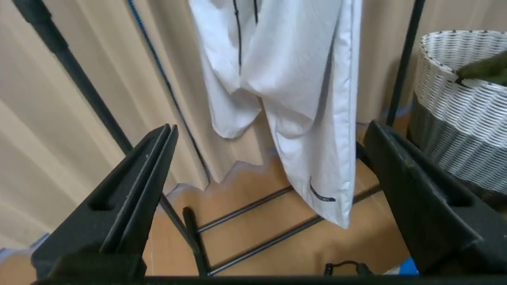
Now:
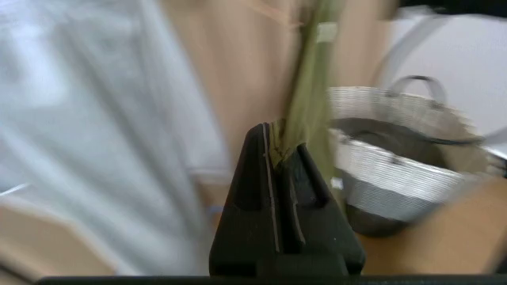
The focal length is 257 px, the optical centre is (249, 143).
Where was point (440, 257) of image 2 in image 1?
out of view
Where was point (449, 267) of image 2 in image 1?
out of view
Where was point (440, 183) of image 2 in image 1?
out of view
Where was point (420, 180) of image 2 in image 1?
out of view
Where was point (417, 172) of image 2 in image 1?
out of view
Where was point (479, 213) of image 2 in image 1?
out of view
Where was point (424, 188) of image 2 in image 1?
out of view
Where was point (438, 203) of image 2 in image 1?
out of view
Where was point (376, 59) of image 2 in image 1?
out of view
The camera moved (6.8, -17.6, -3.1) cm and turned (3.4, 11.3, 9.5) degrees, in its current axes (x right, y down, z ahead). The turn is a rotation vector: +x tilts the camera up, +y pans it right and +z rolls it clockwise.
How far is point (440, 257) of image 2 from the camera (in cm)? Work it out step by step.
Match in image 1: out of view, so can't triangulate
Estimated depth ≈ 91.5 cm
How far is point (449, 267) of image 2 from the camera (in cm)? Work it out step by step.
Match in image 1: out of view, so can't triangulate
Estimated depth ≈ 88.9 cm
